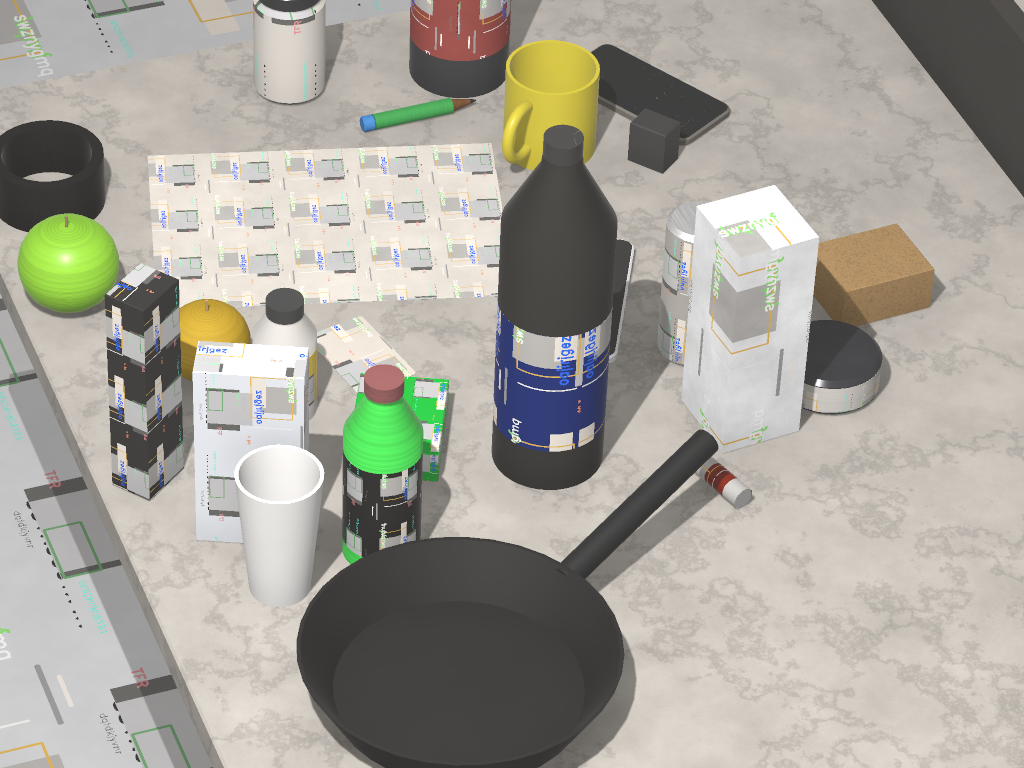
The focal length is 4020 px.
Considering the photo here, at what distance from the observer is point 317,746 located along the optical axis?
2.920m

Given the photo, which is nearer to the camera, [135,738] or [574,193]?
[574,193]

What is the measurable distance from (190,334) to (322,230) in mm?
237

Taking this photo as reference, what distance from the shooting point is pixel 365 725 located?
2932 mm

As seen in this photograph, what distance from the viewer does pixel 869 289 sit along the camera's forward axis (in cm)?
328.7

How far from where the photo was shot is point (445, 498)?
10.269 ft

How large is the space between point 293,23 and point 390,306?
299 millimetres

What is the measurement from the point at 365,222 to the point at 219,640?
1.704 ft

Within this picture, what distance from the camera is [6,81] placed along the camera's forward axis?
198.23 inches

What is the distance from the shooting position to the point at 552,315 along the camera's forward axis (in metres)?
3.028

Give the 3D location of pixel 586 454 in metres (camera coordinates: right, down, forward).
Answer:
(0.058, 0.055, 3.133)

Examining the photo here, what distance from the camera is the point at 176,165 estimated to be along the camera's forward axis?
344.4 cm

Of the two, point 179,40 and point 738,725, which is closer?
point 738,725

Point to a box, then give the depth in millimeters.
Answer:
(144, 381), 3037 millimeters

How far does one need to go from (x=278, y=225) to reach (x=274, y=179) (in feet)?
0.209

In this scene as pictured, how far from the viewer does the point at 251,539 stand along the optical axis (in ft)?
9.806

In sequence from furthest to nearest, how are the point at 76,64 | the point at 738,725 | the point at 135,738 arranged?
1. the point at 76,64
2. the point at 135,738
3. the point at 738,725

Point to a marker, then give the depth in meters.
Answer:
(412, 113), 3.493 meters

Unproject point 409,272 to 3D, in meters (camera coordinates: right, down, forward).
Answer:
(-0.085, -0.093, 3.343)
